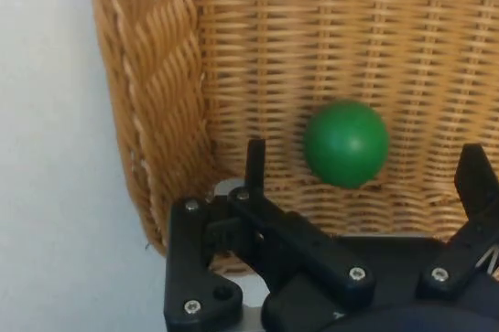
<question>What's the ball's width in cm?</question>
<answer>Looks like 4.3 cm.</answer>
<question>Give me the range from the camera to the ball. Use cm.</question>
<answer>Somewhere near 27.1 cm.</answer>
